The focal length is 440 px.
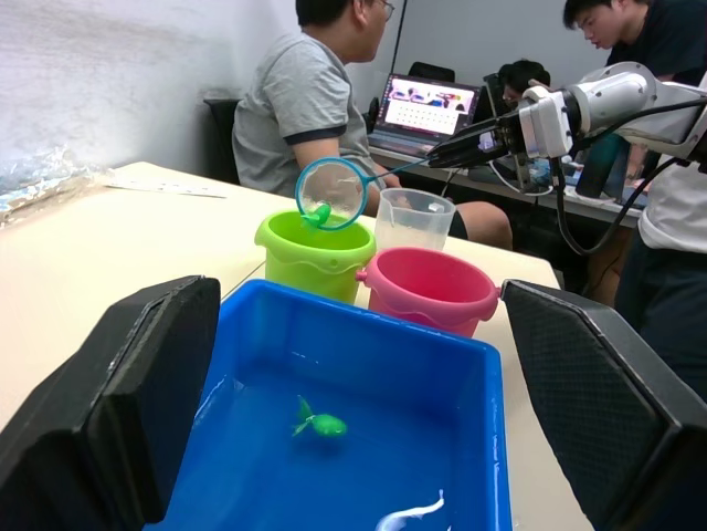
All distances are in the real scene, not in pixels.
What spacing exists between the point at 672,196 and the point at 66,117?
1.05 metres

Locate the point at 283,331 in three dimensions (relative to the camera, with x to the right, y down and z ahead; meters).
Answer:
(-0.051, 0.050, 0.336)

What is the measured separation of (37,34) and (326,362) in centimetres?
66.2

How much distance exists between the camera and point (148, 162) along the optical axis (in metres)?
0.88

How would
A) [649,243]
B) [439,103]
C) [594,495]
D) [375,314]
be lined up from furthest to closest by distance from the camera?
[439,103] > [649,243] > [375,314] > [594,495]

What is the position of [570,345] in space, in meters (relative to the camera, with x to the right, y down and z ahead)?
(0.037, 0.013, 0.072)

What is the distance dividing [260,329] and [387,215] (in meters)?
0.22

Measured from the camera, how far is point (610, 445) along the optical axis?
6.3 centimetres

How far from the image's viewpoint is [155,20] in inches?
32.16

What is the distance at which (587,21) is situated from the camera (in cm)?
126.1

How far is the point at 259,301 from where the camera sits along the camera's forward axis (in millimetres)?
330

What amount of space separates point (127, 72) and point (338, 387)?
0.74 m

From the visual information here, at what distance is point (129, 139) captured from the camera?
2.691ft

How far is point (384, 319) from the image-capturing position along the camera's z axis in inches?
12.42

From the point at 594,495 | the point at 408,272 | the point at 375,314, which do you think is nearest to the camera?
the point at 594,495

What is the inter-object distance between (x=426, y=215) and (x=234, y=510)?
1.077ft

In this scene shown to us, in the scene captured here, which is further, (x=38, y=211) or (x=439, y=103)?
(x=439, y=103)

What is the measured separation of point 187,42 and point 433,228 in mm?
744

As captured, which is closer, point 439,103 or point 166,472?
point 166,472

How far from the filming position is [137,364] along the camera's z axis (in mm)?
60

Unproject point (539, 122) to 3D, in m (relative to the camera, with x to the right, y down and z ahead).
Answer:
(0.161, -0.122, 0.368)

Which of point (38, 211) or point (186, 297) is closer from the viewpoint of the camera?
point (186, 297)

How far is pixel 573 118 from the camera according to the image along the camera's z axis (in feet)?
1.23
